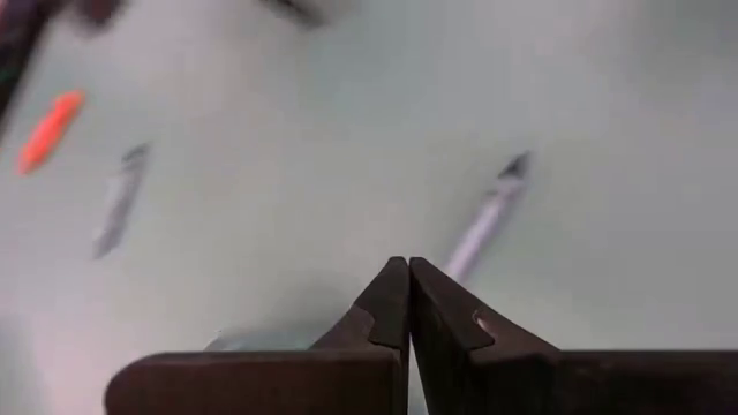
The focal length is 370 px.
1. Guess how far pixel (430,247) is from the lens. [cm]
About 19.0 cm.
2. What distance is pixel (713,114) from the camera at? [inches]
The depth is 5.7 in.
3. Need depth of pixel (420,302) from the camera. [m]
The depth is 0.088 m.
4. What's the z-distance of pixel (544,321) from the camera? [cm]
Around 16.4 cm.
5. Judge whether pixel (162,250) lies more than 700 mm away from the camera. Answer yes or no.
no
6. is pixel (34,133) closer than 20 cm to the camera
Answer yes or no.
no
